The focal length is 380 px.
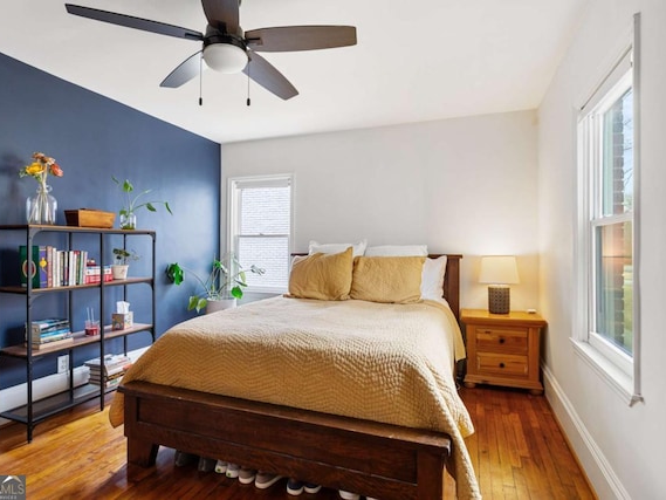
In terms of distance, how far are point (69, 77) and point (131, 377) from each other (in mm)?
2298

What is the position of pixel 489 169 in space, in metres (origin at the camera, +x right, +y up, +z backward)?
(1.47, 0.76, -3.57)

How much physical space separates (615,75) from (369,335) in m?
1.62

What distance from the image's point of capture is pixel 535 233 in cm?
344

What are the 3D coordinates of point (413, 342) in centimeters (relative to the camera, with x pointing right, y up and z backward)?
(38, -44, -180)

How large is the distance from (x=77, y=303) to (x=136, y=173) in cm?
126

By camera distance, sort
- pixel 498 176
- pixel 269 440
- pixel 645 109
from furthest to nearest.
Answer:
pixel 498 176 → pixel 269 440 → pixel 645 109

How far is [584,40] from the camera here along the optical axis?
6.85 feet

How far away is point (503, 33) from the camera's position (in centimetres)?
225

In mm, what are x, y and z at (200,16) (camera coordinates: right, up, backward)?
(-732, 1288, -2071)

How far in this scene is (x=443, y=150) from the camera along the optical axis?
372 cm

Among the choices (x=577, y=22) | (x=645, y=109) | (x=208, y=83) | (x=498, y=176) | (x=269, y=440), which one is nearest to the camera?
(x=645, y=109)

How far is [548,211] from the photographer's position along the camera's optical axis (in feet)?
9.90

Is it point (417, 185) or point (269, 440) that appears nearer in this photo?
point (269, 440)

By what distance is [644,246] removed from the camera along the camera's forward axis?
1.40 m

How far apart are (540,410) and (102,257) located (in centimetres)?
334

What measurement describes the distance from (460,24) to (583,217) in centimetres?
131

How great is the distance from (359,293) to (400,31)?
1888mm

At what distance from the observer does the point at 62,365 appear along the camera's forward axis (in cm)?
284

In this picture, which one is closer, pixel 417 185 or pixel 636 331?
pixel 636 331

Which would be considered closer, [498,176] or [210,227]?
[498,176]

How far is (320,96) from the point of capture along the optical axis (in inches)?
124

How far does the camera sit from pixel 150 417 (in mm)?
1961
